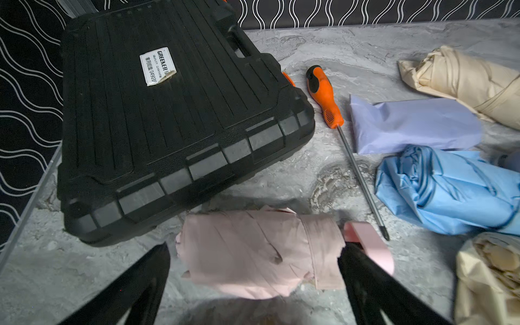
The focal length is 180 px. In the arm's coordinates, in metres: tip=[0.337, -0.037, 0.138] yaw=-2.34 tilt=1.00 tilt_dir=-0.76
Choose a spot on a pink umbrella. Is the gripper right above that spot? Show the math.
Pink umbrella: at (259, 253)
Where the gripper would land: (257, 261)
Error right in the picture ≈ 0.002 m
Error up in the picture ≈ 0.006 m
Picture right, in the arm's axes = (cos(yaw), sin(yaw)) = (cos(-2.34), sin(-2.34)) = (-0.696, -0.718)
Picture up, in the arm's axes = (-sin(yaw), cos(yaw)) = (0.718, -0.696)
Move = error right * picture right + error up * picture up = 0.002 * (-0.696, -0.718) + 0.006 * (0.718, -0.696) = (0.003, -0.006) m
New position = tip + move = (0.337, -0.037) + (0.003, -0.006) = (0.340, -0.043) m
Length of the move = sqrt(0.003^2 + (-0.006)^2) = 0.007 m
Lined up (within 0.02 m)? 0.007 < 0.02, so yes
